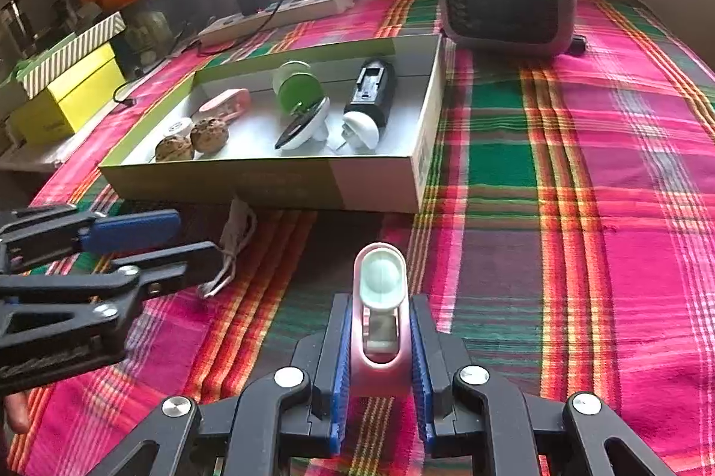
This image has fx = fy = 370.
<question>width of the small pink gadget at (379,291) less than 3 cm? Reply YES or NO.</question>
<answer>YES</answer>
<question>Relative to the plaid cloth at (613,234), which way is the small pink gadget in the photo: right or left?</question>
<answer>Left</answer>
